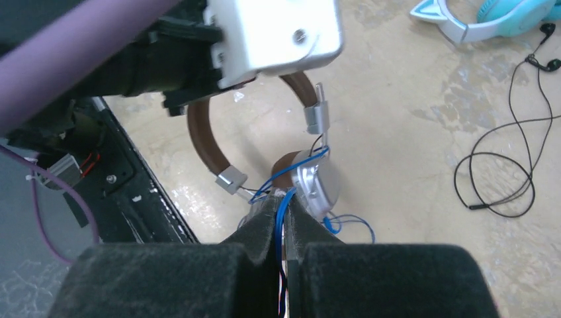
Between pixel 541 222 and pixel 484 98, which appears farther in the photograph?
pixel 484 98

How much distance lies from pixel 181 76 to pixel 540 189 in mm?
467

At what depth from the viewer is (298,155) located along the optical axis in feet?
0.943

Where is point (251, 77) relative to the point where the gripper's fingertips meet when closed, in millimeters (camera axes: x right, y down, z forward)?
(-15, -57, -11)

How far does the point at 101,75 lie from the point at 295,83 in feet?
0.495

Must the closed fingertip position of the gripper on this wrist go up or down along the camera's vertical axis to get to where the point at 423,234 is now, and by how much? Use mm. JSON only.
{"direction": "down", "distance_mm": 81}

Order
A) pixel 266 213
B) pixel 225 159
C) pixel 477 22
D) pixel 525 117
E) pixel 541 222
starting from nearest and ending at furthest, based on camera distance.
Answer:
pixel 266 213 < pixel 225 159 < pixel 541 222 < pixel 525 117 < pixel 477 22

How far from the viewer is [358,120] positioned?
1.405ft

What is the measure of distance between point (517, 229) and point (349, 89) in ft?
0.976

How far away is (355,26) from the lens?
456 mm

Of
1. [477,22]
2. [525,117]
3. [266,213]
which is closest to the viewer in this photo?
[266,213]

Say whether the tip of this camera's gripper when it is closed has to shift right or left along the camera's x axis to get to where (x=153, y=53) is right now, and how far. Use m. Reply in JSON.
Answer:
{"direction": "left", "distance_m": 0.069}

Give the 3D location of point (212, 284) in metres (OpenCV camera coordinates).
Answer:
(-0.008, 0.013, 0.032)

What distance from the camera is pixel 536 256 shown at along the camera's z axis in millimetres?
370

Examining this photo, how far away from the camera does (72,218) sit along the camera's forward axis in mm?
440

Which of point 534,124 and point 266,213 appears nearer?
point 266,213

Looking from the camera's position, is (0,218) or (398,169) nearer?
(398,169)

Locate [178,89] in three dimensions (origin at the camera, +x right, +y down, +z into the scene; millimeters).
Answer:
(-70, -48, 186)

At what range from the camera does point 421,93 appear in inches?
16.73

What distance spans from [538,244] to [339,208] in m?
0.261

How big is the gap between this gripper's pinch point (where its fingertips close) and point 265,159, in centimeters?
28.5

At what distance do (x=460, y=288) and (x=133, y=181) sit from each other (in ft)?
1.593

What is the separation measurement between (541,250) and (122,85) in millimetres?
499

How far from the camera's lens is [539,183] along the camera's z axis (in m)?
0.385

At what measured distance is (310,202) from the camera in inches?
10.47

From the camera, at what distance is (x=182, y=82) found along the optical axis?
17.7 centimetres

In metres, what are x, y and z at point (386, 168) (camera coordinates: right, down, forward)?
(0.144, 0.007, 0.411)
